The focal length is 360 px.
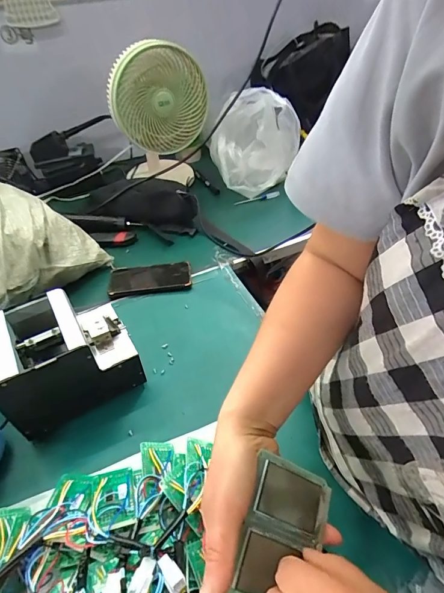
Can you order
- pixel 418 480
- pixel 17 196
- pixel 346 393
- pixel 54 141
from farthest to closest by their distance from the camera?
pixel 54 141, pixel 17 196, pixel 346 393, pixel 418 480

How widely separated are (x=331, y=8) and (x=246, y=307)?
0.974 metres

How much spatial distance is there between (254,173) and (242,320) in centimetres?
49.4

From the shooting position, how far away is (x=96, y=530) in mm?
387

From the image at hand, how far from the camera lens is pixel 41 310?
52.9 cm

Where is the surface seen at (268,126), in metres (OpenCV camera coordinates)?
(0.116, -0.428, 0.906)

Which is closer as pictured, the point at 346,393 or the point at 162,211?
the point at 346,393

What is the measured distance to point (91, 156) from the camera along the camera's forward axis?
1004mm

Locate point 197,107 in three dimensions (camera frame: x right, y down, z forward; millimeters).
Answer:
(-61, -461, 881)

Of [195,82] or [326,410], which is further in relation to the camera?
[195,82]

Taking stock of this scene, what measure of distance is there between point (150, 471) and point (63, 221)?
0.532 m

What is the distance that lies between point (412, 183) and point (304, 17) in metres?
1.066

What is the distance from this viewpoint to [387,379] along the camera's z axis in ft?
0.950

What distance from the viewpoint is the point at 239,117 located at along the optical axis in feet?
3.136

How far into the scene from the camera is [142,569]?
34.4 centimetres

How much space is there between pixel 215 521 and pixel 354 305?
22.1 cm

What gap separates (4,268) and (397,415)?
2.047 ft

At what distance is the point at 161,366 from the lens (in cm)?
59.8

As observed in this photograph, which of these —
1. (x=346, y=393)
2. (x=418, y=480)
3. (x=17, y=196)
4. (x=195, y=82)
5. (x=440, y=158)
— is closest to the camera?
(x=440, y=158)

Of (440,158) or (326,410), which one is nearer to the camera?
(440,158)

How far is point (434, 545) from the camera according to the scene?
1.000ft

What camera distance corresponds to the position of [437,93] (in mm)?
191

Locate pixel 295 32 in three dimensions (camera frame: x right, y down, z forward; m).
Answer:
(0.210, -0.751, 1.026)
